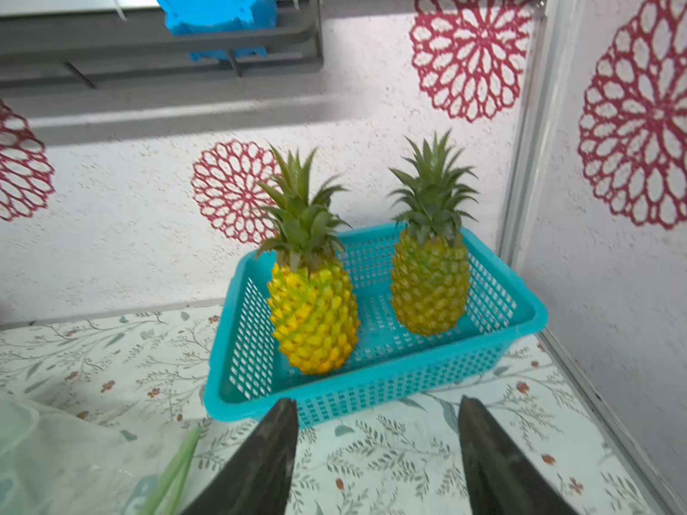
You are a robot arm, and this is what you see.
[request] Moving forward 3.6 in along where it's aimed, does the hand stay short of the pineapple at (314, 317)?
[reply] Yes.
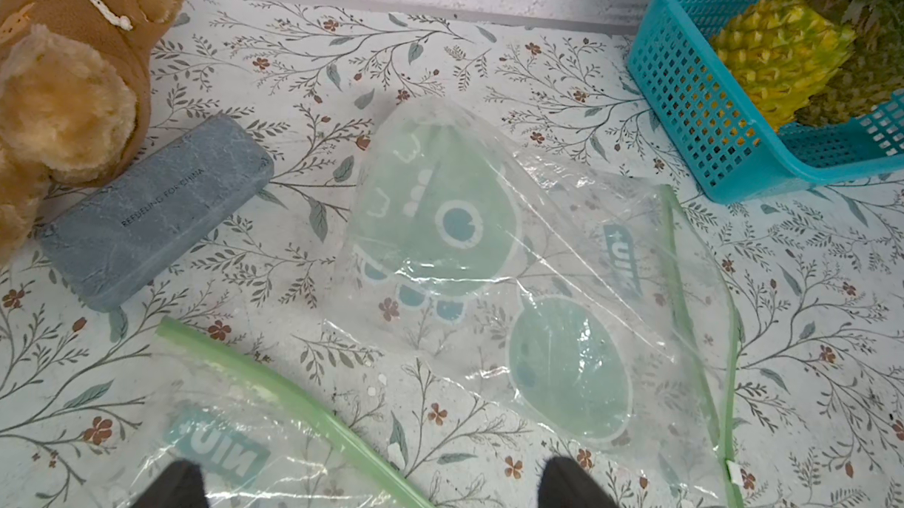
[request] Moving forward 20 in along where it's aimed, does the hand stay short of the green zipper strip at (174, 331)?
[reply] No.
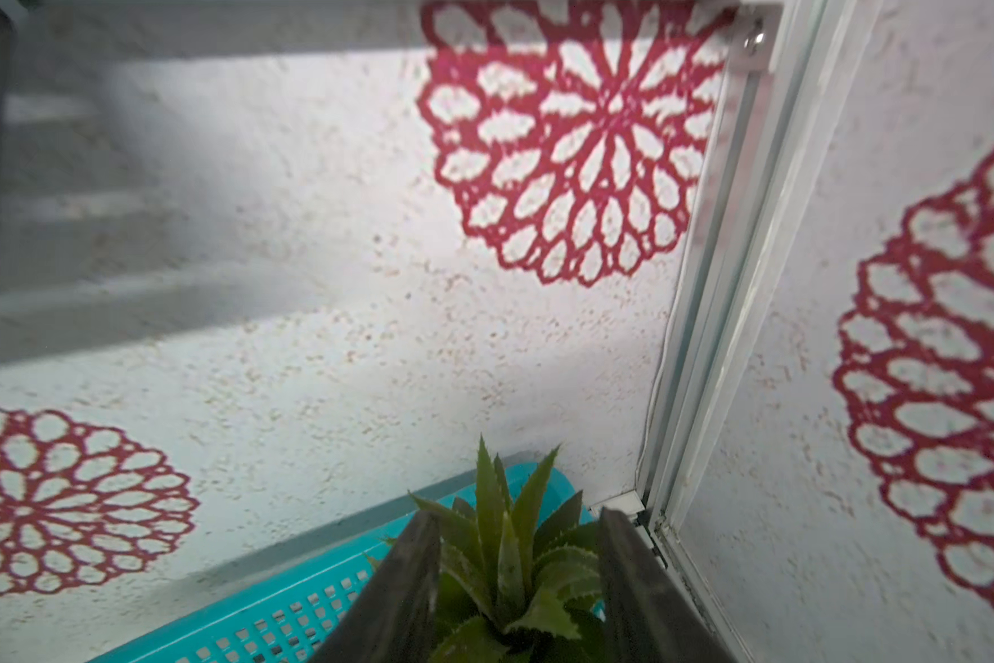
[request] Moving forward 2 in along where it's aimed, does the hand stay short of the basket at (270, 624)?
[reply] Yes.
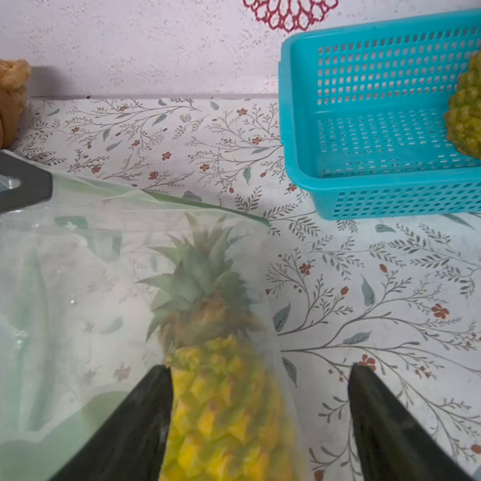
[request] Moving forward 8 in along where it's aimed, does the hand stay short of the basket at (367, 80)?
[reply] Yes.
